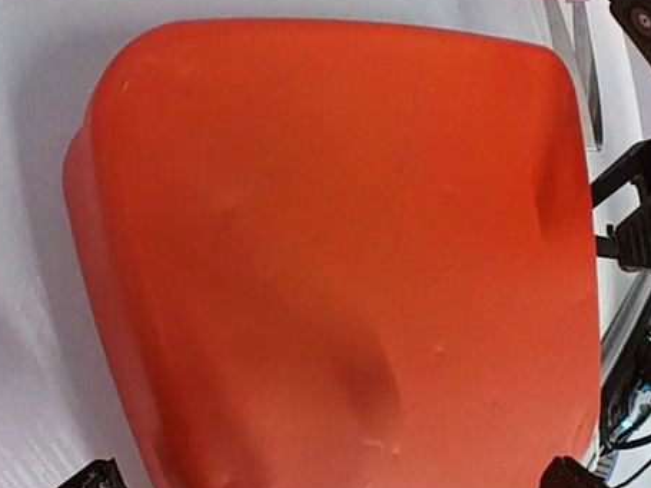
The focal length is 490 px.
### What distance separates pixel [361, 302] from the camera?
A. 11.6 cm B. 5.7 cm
A. 11.6 cm

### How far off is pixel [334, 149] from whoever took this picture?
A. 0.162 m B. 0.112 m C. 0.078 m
B. 0.112 m

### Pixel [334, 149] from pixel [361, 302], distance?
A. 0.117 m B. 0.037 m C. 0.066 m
B. 0.037 m

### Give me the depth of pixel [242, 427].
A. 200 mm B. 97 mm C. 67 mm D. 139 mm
B. 97 mm

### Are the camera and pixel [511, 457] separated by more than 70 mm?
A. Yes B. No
A. Yes

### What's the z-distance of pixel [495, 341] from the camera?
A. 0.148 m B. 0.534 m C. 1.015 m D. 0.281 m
A. 0.148 m

